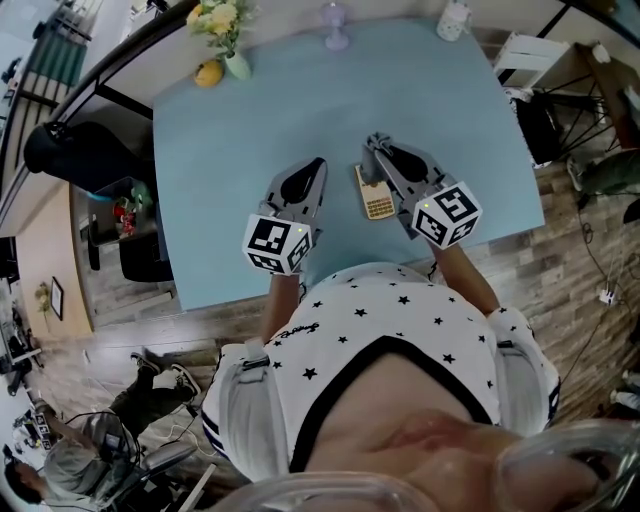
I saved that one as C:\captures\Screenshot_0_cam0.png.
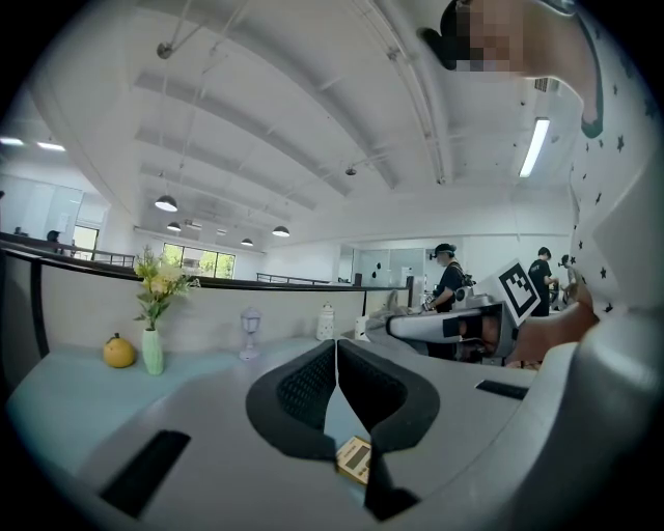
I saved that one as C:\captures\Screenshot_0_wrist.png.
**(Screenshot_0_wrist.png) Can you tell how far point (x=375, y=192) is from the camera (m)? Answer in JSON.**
{"result_m": 4.02}

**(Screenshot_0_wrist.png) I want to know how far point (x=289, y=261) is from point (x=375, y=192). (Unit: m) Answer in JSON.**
{"result_m": 3.45}

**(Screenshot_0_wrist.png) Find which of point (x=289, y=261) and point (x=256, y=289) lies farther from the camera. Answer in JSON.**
{"result": "point (x=289, y=261)"}

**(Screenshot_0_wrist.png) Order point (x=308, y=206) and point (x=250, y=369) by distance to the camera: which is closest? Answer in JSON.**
{"result": "point (x=250, y=369)"}

